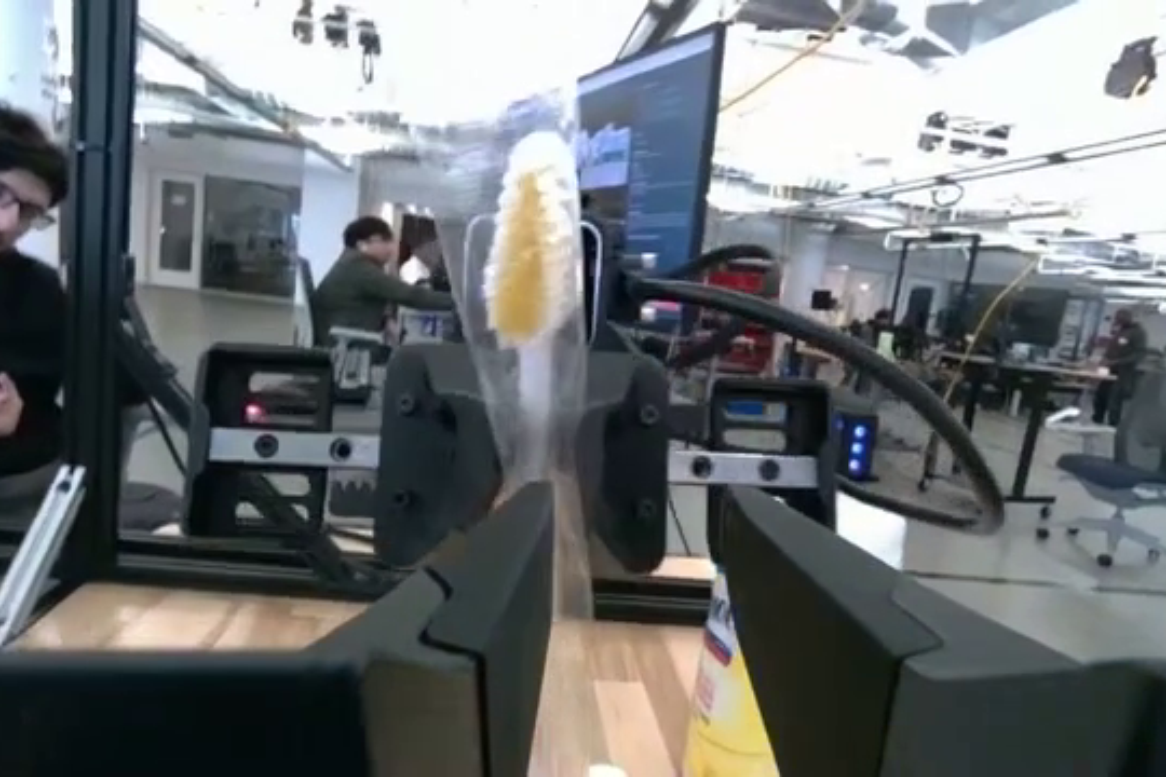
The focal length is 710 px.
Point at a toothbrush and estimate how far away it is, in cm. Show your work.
Pixel: (532, 279)
Edges: (484, 287), (577, 287)
Span in the image = 577 − 484 = 93 px
Physical span ≈ 1.4 cm
Depth = focal length × physical span ÷ span in the image = 710 × 1.4 ÷ 93 = 10.7 cm
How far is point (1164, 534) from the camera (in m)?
4.424
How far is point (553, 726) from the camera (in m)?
0.510
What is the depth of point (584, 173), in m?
1.191
